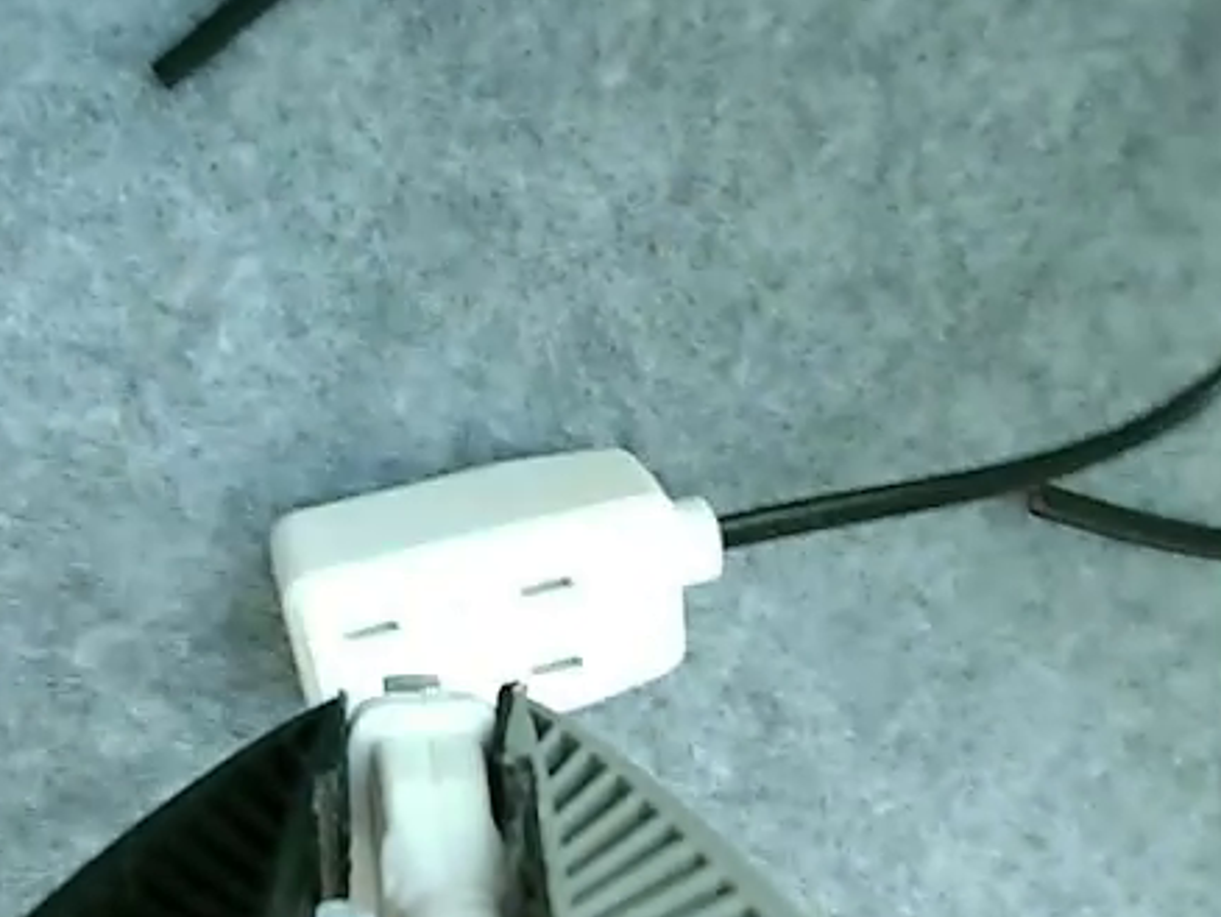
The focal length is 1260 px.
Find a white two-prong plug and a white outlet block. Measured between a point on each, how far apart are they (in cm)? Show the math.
White two-prong plug: pixel (433, 854), depth ≈ 11.3 cm
White outlet block: pixel (492, 572), depth ≈ 15.2 cm
Difference in the image plane ≈ 2.6 cm
Depth difference = 15.2 - 11.3 = 3.9 cm
Distance = √(difference in the image plane² + depth difference²) = √(2.6² + 3.9²) = 4.7 cm
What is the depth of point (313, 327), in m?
0.157
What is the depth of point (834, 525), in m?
0.180
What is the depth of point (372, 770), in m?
0.123
